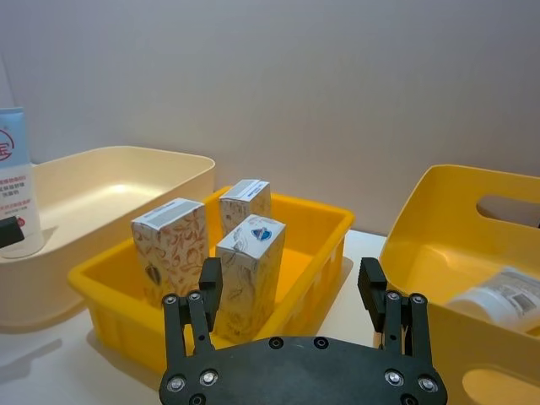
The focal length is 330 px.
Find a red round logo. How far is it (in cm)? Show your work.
Location: (6, 141)
Endpoints: (7, 132), (7, 158)
Apparent size = 158 − 132 = 26 px
True size ≈ 3.0 cm
Distance = focal length × true size ÷ apparent size = 330 × 3.0 ÷ 26 = 38.1 cm
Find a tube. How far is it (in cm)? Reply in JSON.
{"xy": [18, 196], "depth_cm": 39.1}
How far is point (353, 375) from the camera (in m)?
0.108
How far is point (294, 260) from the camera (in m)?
0.419
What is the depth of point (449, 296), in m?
0.369
